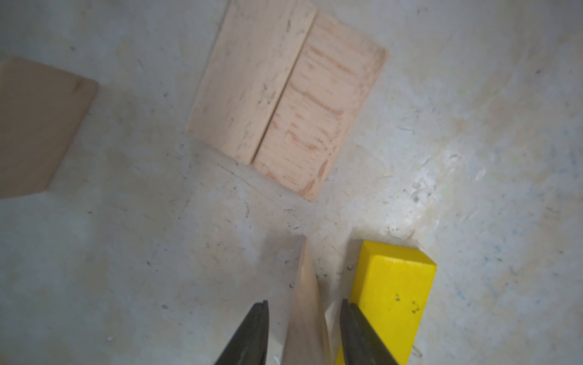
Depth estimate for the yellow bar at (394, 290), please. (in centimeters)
Close to 8.4cm.
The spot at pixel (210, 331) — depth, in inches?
Maybe 4.4in.
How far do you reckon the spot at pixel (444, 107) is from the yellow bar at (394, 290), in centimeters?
Close to 7.3cm.
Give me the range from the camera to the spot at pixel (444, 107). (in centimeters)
Around 8.4cm.
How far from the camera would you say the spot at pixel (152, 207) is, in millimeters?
Close to 100mm.
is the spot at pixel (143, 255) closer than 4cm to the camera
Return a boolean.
false
